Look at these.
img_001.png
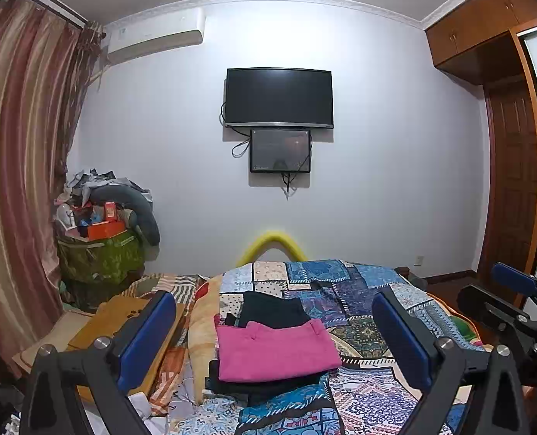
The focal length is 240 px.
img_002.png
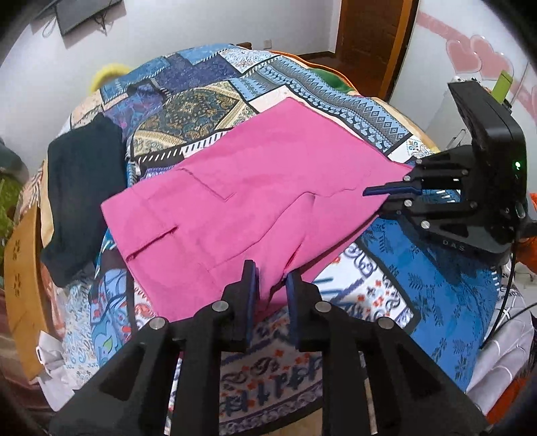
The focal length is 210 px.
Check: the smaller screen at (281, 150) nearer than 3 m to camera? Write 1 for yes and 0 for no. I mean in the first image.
1
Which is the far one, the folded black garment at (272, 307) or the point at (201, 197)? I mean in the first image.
point at (201, 197)
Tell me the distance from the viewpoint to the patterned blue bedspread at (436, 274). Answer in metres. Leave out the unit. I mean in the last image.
0.12
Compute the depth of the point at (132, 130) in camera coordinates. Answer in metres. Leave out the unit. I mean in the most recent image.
0.34
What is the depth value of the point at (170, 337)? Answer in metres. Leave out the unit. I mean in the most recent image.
0.06
